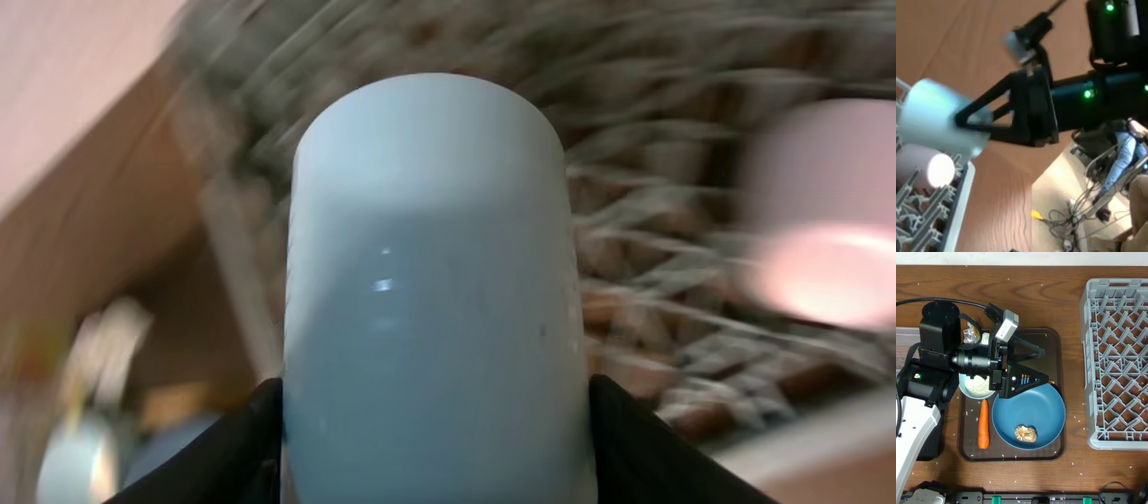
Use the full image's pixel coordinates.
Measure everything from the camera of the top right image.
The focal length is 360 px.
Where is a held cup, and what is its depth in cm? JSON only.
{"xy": [936, 114], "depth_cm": 38.8}
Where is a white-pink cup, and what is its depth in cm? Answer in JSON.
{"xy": [926, 168], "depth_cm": 55.6}
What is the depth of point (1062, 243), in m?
2.953
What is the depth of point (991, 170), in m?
0.898
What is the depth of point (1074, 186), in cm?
391.1
